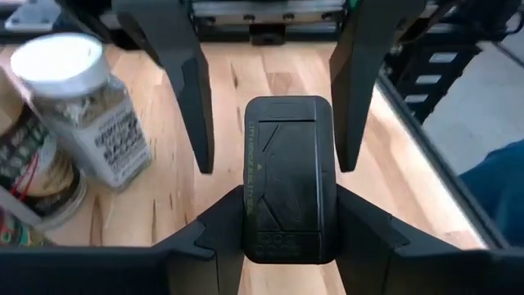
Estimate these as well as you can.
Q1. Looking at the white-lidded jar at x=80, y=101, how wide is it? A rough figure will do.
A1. approx. 51 millimeters

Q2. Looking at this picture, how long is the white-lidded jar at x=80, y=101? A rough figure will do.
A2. approx. 110 millimeters

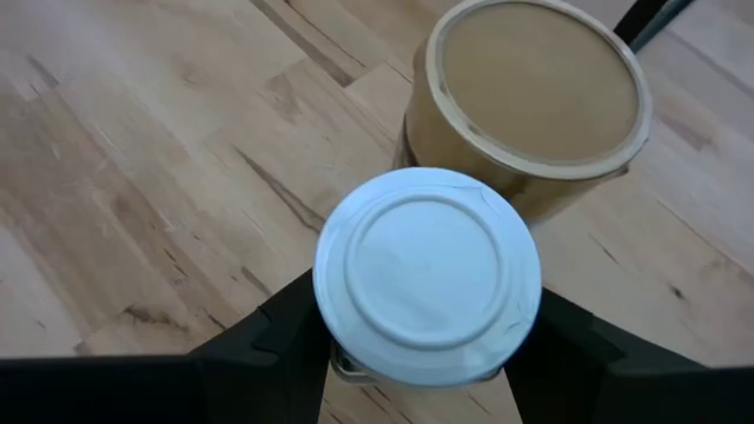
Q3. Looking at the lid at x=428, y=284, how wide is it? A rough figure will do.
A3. approx. 44 millimeters

